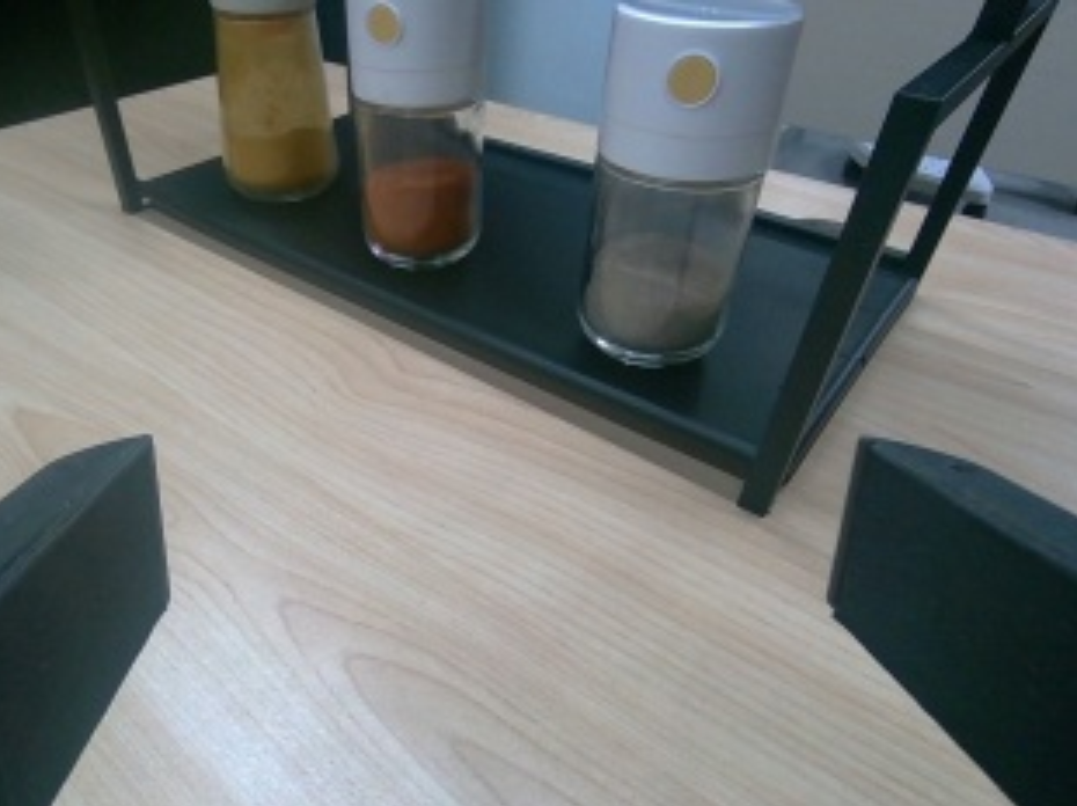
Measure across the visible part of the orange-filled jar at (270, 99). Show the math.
True span ≈ 6.1 cm
Opposite edges: (219, 103), (323, 95)
Span in the image = √((323 − 219)² + (103 − 95)²) = 104 px
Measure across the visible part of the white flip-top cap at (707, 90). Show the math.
True span ≈ 5.7 cm
Opposite edges: (606, 90), (783, 90)
Span in the image = 783 − 606 = 177 px
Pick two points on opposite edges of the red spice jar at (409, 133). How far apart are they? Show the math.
True span ≈ 5.8 cm
Opposite edges: (359, 133), (481, 133)
Span in the image = 481 − 359 = 122 px
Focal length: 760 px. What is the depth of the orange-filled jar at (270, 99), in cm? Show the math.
Distance from the camera = focal length × true span / span in the image = 760 × 6.1 / 104 = 44.6 cm
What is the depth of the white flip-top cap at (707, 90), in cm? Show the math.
Distance from the camera = focal length × true span / span in the image = 760 × 5.7 / 177 = 24.5 cm
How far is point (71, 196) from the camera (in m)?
0.557
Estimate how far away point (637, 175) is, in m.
0.271
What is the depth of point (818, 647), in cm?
22.9
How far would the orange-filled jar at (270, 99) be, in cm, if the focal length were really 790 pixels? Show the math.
Distance from the camera = focal length × true span / span in the image = 790 × 6.1 / 104 = 46.3 cm
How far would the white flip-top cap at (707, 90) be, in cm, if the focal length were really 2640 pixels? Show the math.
Distance from the camera = focal length × true span / span in the image = 2640 × 5.7 / 177 = 85.0 cm
